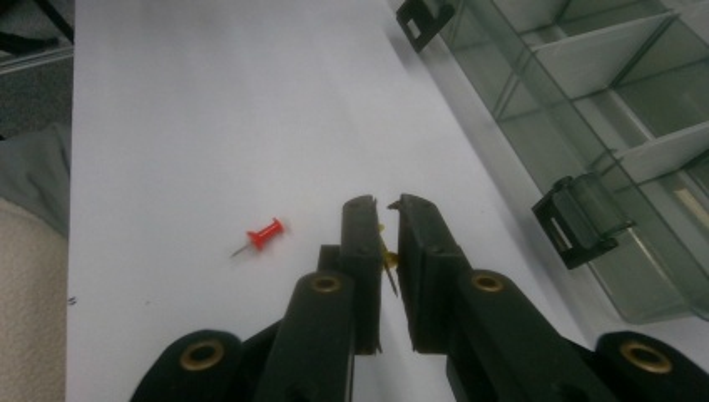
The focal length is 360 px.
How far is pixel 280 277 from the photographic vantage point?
0.458 feet

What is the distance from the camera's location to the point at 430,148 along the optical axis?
0.163 metres

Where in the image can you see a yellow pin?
[385,255]

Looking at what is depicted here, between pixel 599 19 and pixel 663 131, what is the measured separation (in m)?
0.062

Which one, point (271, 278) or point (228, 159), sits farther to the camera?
point (228, 159)

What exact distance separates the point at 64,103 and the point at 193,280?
4.074 ft

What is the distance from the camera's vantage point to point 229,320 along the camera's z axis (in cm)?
13.3

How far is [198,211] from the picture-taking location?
15.2cm

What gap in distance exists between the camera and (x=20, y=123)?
1011 millimetres

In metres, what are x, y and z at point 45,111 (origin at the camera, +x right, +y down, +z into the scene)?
(-0.881, -0.257, 1.033)

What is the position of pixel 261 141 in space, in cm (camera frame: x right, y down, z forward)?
(-4.2, -2.7, 16.6)

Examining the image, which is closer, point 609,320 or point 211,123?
point 609,320

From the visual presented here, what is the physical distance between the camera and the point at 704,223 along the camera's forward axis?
144mm

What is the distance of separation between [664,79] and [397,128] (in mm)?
111

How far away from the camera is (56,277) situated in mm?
167

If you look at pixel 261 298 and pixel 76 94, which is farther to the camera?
pixel 76 94

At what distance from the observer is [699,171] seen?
0.148 metres

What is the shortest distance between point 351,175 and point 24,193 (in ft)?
0.627
